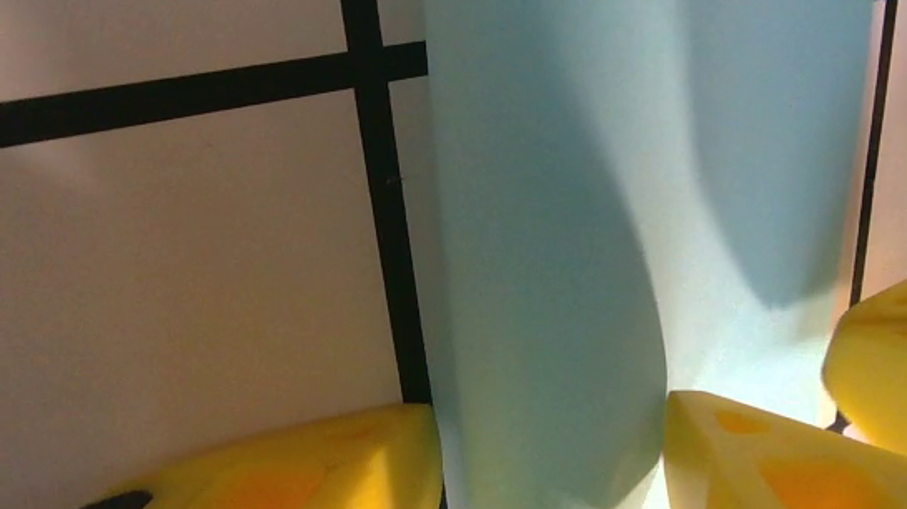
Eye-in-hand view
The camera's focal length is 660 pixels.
Relative to where the gripper currently aims, the paper at 649,79 lies 1.5 cm right and 4.4 cm up.
Looking down the gripper's axis, the fingertips are behind the paper at 649,79 by 2.1 cm.
